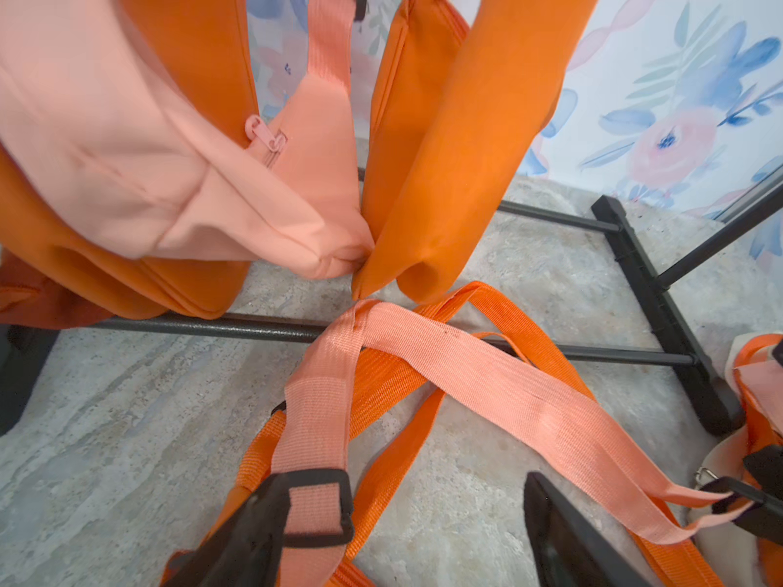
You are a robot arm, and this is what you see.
Input: Alignment to the black slider buckle located at (771, 518), two components please: lateral and vertical. No need to be exact. Say it as you would aloud.
Output: right two hundred twenty-two millimetres, down one hundred fourteen millimetres
Input: From the fingertips, how far forward (along the gripper axis) is the black slider buckle located at (771, 518)? No need to be exact. Say it as you would aloud.
Output: fifty-nine millimetres
